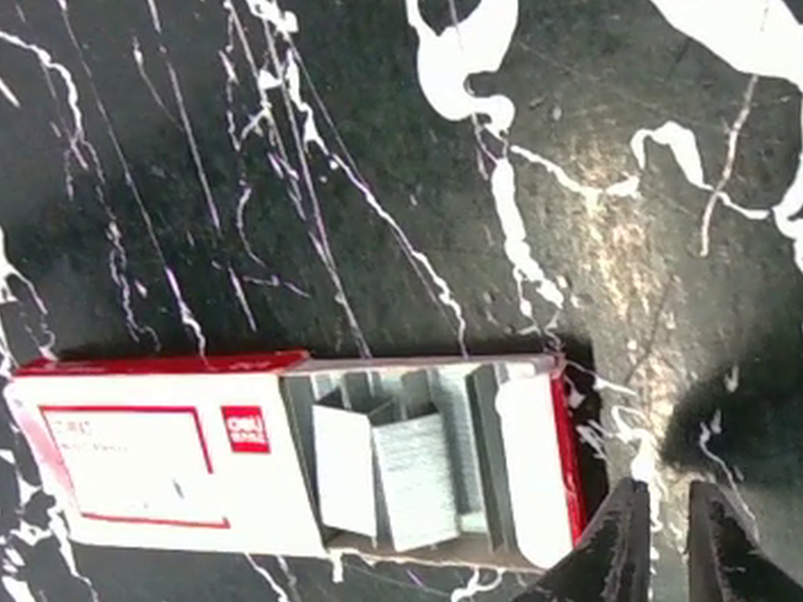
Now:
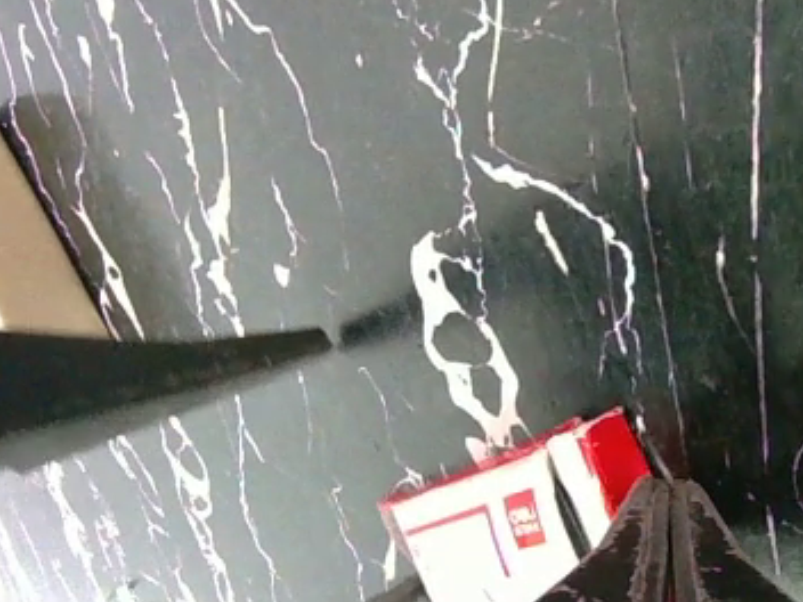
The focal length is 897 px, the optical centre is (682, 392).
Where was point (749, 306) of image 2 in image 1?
[170, 92]
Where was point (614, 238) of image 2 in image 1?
[50, 61]
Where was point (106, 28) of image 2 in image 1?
out of view
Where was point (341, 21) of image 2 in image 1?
out of view
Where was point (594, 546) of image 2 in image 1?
moved
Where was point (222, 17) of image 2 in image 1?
out of view
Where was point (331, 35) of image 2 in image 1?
out of view
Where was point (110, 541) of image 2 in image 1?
out of view
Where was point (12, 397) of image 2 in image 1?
out of view
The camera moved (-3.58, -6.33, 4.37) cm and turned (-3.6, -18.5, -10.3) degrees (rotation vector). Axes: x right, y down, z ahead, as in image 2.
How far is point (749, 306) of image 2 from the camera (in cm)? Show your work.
Same point in image 1: (170, 92)
Lens distortion: small
With the camera's turn undone = (170, 92) rotated by (3.6, 18.5, 10.3) degrees = (554, 9)
Disparity in y = 9 - 306 = -297 px
Pixels from centre = 9 - 392 = -383 px
Depth = (focal length · move down - pixels from centre · move ahead) / disparity = (897 · (-6.33) - (-383) · 4.37) / (-297) = (-5678.01 - (-1673.71)) / (-297) = -4004.3 / (-297) = 13.5 cm
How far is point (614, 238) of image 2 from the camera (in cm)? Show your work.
Same point in image 1: (50, 61)
Lens distortion: too large to triangulate
Estimated depth ≈ 14.3 cm
